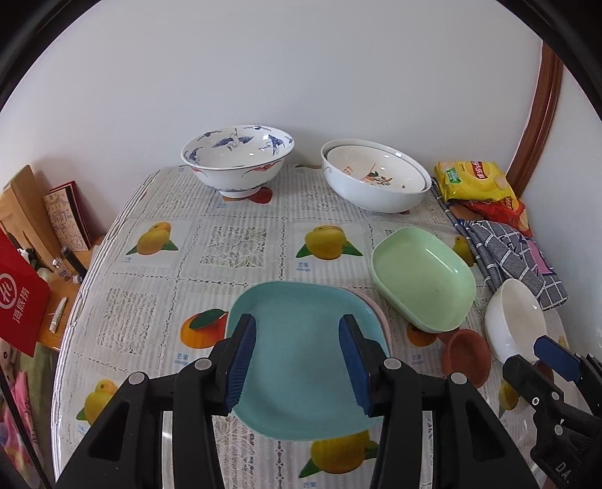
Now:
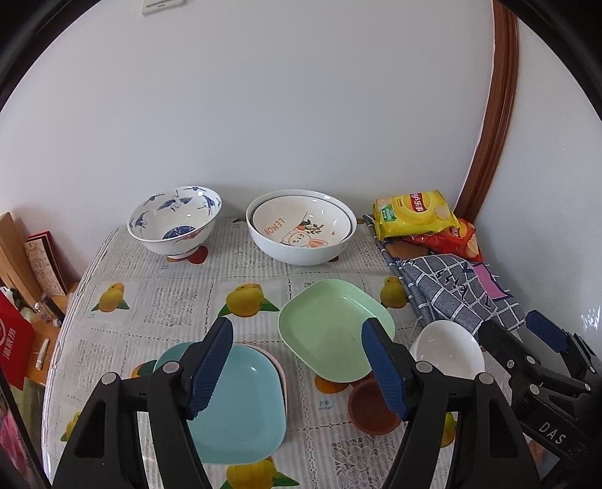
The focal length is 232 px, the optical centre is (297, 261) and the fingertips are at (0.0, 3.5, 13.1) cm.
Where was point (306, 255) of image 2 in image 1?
[391, 200]
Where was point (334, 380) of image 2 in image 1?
[430, 329]
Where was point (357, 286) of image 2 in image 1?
[437, 238]
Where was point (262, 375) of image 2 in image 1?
[360, 322]
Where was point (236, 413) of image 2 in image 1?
[329, 371]
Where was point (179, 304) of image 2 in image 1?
[246, 243]
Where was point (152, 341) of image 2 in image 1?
[210, 286]
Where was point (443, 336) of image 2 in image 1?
[514, 295]
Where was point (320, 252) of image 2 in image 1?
[401, 200]
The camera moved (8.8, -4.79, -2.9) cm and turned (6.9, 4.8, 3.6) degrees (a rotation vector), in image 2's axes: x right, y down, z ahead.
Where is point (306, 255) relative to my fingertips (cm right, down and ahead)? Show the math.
Match in image 1: (391, 200)
Lens distortion: too large to triangulate
Estimated depth ≈ 34.8 cm
Right of the camera = (x - centre x) × depth / focal length = (306 - 297) × 34.8 / 232 = 1.3 cm
Down from the camera = (y - centre y) × depth / focal length = (255 - 261) × 34.8 / 232 = -0.9 cm
Offset = (right, down, depth) - fingertips = (1.3, -0.9, 34.8) - (0.0, 3.5, 13.1) = (1.3, -4.4, 21.7) cm
Between the fingers? no
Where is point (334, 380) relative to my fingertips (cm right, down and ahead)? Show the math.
Match in image 1: (430, 329)
Lens distortion: too large to triangulate
Estimated depth ≈ 23.5 cm
Right of the camera ≈ 4.2 cm
Down from the camera ≈ 13.4 cm
Offset = (right, down, depth) - fingertips = (4.2, 13.4, 23.5) - (0.0, 3.5, 13.1) = (4.2, 9.9, 10.4) cm
Between the fingers? no
